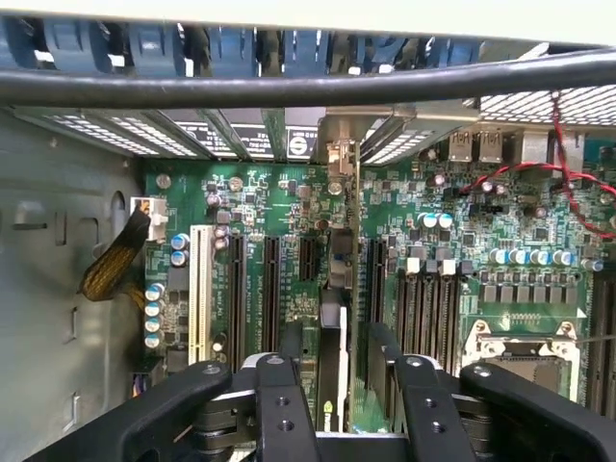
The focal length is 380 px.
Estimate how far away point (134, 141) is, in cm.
16.6
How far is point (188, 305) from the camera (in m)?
0.22
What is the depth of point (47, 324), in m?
0.15
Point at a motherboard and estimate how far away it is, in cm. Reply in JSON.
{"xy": [475, 276], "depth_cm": 23.0}
